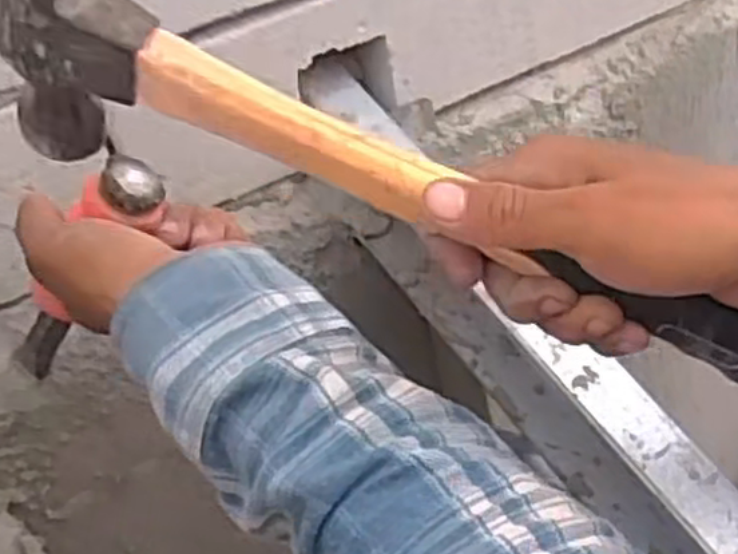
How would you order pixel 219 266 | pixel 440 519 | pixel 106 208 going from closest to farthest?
pixel 440 519 → pixel 219 266 → pixel 106 208

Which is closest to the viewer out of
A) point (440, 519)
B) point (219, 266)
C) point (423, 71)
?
point (440, 519)

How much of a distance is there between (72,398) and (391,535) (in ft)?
1.054

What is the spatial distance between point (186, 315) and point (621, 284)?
15.9 cm

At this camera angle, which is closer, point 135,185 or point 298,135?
point 298,135

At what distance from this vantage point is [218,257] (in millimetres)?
376

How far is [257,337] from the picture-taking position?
34.9 cm

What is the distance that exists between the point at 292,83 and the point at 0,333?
0.206 metres

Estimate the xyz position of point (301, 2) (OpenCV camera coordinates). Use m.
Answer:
(-0.032, -0.148, 0.524)

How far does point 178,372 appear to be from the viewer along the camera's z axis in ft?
1.137

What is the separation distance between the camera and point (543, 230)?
0.299m

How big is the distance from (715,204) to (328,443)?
15.2 centimetres

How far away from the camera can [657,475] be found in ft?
1.278

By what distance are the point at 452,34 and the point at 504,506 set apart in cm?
36.7

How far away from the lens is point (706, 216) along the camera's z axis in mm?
287

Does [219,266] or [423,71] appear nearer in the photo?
[219,266]

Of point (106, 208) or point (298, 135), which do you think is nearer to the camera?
point (298, 135)

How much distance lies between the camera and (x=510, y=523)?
0.928 ft

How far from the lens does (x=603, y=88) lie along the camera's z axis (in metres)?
0.646

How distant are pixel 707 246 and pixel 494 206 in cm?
7.3

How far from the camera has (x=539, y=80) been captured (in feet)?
2.058

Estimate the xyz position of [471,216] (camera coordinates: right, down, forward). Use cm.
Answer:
(3.5, -2.0, 30.5)

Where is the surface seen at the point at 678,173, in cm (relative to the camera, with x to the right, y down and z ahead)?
(10.4, -3.5, 29.7)
